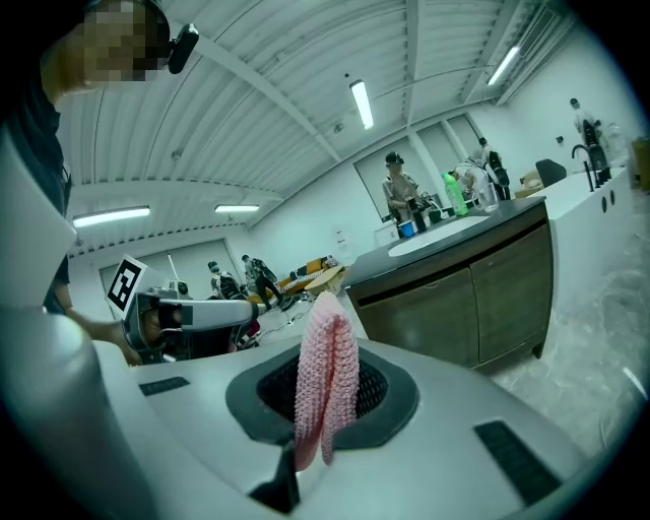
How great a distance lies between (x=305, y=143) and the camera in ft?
8.555

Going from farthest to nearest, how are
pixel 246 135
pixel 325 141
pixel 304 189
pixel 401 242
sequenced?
pixel 304 189, pixel 325 141, pixel 246 135, pixel 401 242

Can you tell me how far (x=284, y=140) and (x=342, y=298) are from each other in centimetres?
298.9

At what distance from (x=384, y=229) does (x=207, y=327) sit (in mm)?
3574

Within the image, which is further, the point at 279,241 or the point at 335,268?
the point at 279,241

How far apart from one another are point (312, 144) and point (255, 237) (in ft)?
11.541

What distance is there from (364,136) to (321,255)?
10.868 feet

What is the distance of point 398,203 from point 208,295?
4.693 m

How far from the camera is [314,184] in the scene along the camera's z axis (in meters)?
4.041

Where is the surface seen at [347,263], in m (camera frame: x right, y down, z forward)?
(0.583, 0.136, 4.193)

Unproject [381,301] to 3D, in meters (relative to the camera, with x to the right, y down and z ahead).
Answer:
(0.176, 0.137, 0.471)

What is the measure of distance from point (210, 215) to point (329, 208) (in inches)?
123.91

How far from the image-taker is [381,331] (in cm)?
49.2

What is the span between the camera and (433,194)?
3216mm

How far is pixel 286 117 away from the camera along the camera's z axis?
1.790 metres

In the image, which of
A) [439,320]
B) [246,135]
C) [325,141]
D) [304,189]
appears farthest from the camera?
[304,189]

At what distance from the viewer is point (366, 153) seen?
3467 mm

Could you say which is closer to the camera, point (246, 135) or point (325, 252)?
point (246, 135)

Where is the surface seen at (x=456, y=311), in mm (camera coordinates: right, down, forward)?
(421, 171, 398)

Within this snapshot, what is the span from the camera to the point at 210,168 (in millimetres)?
1963

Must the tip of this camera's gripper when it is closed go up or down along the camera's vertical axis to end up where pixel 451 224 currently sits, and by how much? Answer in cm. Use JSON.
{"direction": "up", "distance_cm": 20.3}

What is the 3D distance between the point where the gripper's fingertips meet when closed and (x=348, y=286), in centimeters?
40.0

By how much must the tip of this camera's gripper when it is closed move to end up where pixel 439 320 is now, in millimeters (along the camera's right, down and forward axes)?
(378, 151, 315)

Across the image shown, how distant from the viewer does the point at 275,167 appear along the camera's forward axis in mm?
2937

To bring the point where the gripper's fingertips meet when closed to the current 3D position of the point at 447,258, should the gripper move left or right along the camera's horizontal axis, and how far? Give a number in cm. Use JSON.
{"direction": "right", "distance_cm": 35.6}

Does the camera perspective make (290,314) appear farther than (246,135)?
Yes

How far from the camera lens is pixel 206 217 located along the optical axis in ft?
10.784
